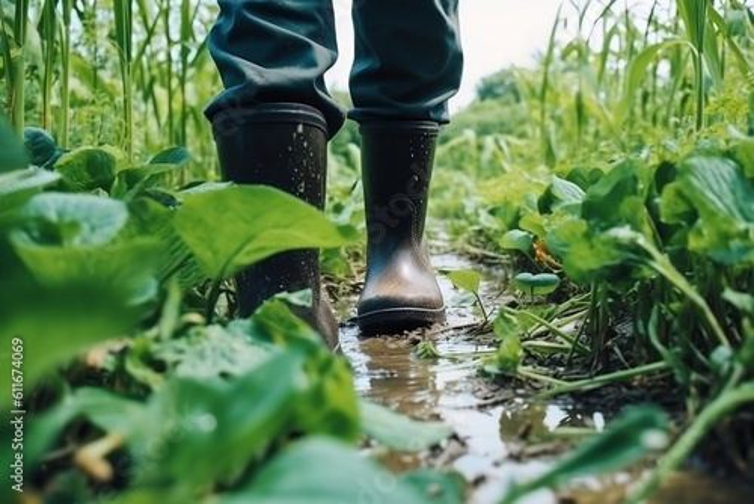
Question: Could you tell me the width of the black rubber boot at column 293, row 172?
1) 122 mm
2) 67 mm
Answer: 1)

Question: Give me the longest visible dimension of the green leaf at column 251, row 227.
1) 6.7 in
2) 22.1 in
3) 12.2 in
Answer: 1)

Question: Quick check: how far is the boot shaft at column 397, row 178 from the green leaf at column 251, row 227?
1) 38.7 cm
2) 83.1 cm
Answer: 2)

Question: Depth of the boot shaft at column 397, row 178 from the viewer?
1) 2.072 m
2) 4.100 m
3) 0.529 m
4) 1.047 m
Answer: 1)

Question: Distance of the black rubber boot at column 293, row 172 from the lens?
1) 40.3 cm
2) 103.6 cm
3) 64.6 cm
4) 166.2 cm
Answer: 4)

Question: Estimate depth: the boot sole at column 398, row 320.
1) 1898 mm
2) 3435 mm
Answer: 1)

